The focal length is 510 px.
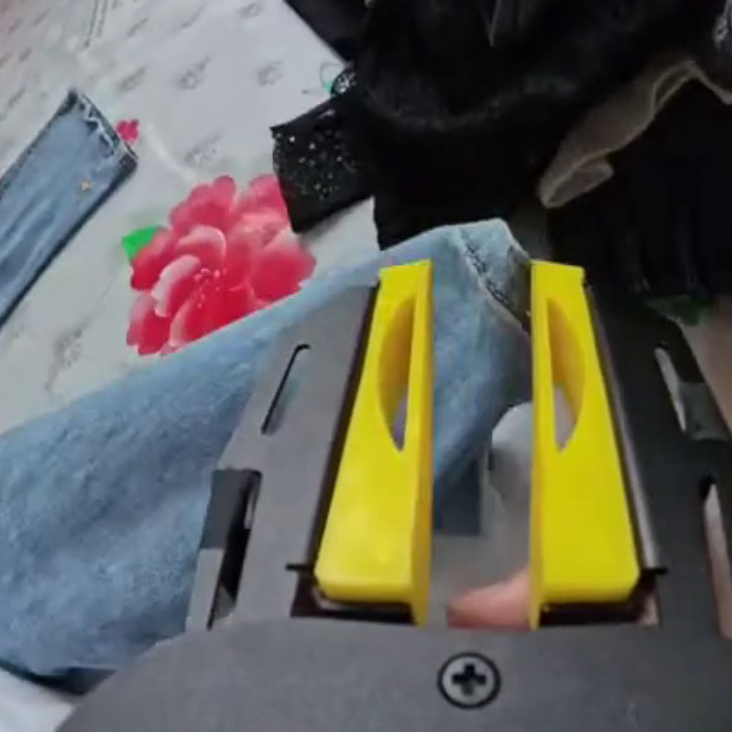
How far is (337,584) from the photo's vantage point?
67mm

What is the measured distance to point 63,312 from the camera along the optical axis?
0.511 meters

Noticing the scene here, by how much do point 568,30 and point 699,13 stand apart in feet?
0.234

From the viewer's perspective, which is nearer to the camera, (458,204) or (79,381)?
(458,204)

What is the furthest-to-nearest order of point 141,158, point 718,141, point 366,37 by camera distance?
point 141,158 → point 366,37 → point 718,141

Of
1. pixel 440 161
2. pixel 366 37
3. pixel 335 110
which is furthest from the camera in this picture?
pixel 335 110

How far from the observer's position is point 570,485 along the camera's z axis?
0.071m

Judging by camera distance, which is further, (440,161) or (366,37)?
(366,37)

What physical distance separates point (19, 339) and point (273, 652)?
0.618m

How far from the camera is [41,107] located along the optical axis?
0.673 metres

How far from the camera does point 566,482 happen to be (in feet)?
0.234

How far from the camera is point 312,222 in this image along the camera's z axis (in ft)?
1.358

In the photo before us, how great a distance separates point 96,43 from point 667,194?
2.790 ft

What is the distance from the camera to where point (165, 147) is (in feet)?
1.700

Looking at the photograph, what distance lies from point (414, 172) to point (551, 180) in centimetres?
10.1

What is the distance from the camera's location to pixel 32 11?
0.852 meters

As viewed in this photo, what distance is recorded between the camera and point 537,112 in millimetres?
235

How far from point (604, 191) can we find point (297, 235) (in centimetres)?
24.6

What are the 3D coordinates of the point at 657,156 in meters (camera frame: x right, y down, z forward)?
(0.170, -0.120, 0.251)

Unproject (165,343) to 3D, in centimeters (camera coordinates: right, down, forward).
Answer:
(-17.7, -1.6, 44.3)

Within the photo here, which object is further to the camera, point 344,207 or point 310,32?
point 310,32

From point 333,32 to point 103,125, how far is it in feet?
1.070

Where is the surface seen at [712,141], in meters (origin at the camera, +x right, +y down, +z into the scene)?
(0.189, -0.120, 0.222)
